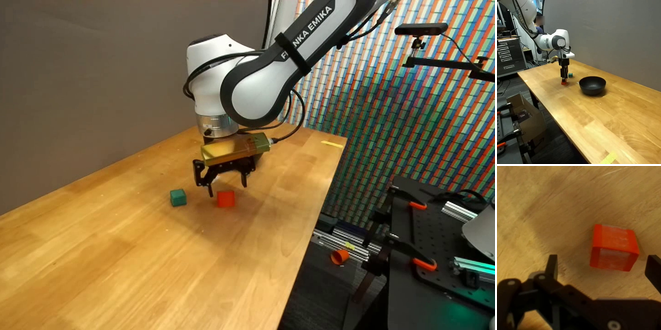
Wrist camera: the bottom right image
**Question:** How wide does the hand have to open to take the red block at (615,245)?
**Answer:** 4.0 cm

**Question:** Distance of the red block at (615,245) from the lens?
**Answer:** 14.4 cm

